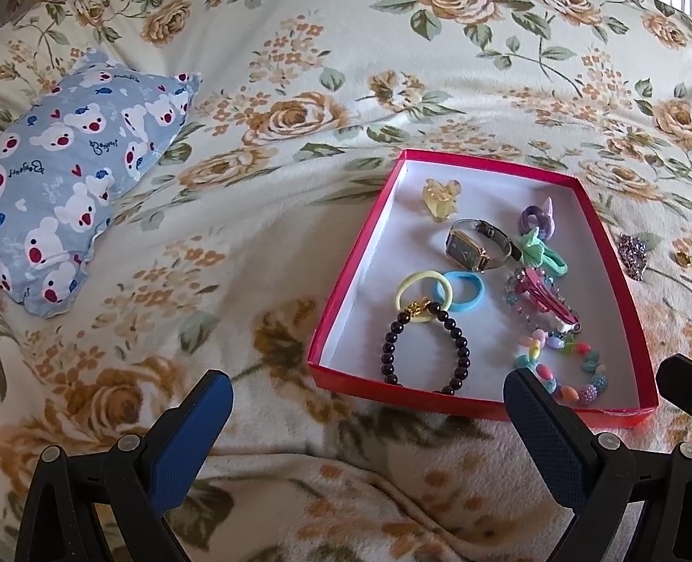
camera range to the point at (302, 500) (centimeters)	17.3
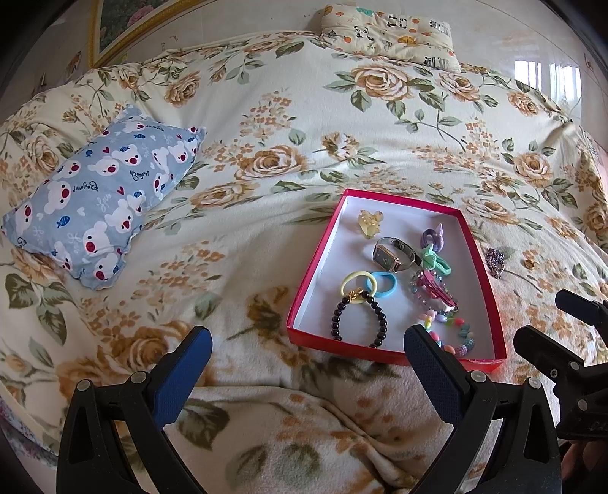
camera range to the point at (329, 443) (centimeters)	16.1
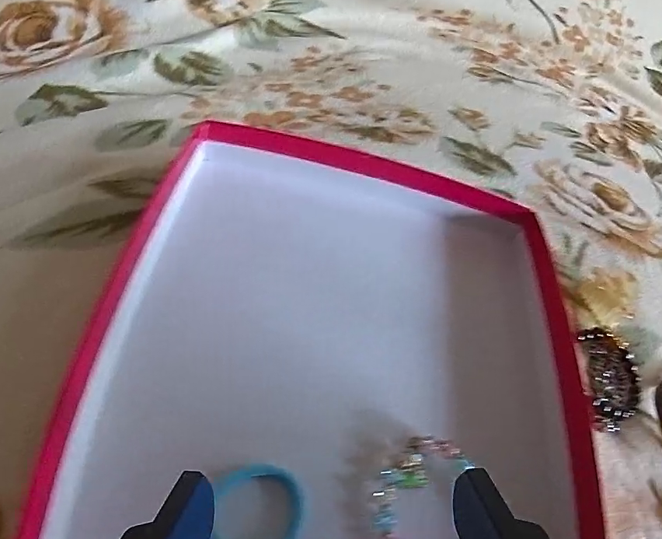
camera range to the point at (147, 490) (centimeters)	16.0
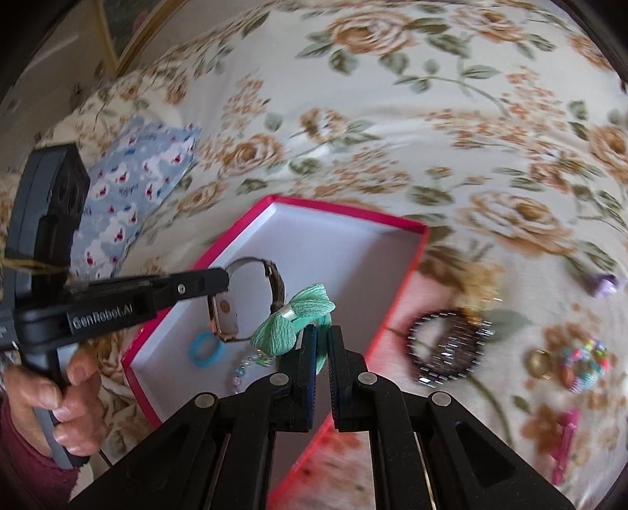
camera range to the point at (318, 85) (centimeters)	37.6
